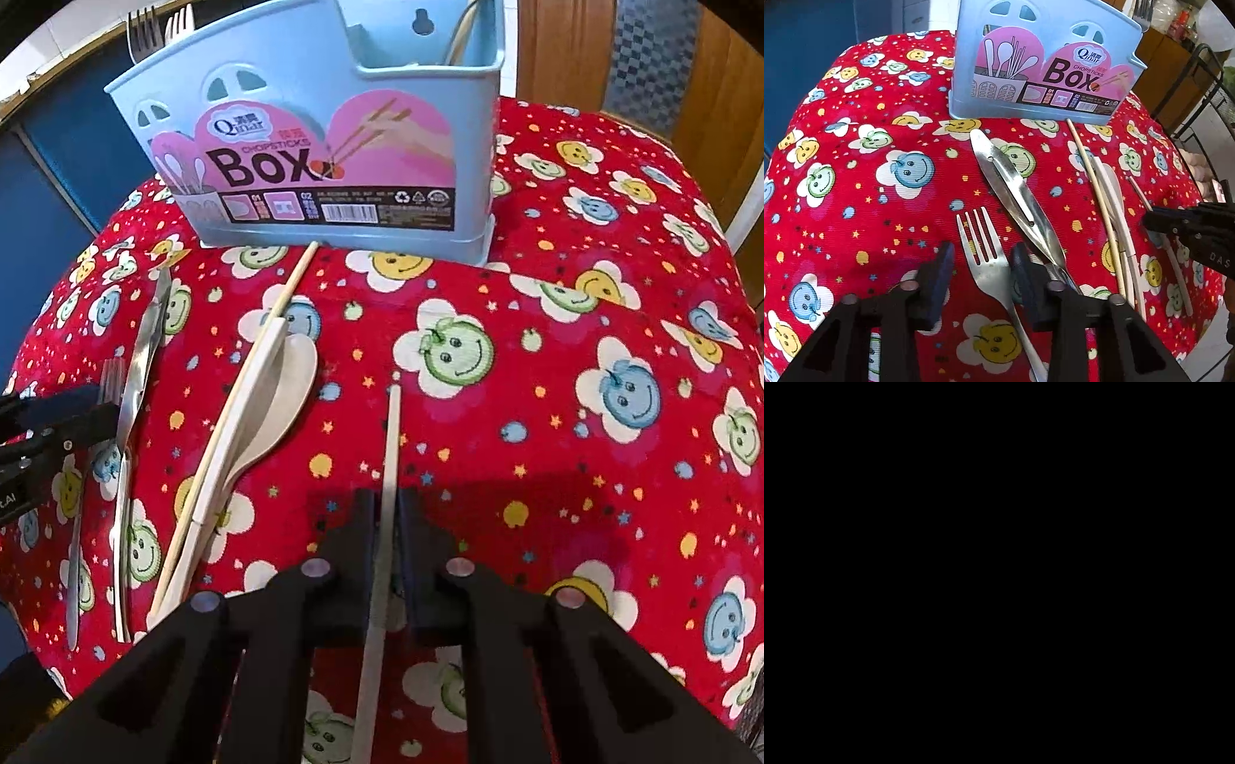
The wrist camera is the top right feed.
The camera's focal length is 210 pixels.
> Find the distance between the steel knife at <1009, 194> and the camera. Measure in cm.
13.8 centimetres
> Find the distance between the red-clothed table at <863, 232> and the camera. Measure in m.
0.106 metres
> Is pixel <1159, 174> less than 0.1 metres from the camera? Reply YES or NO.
NO
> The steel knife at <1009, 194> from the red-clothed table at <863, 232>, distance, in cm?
10.0 centimetres
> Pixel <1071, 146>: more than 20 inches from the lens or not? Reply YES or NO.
NO
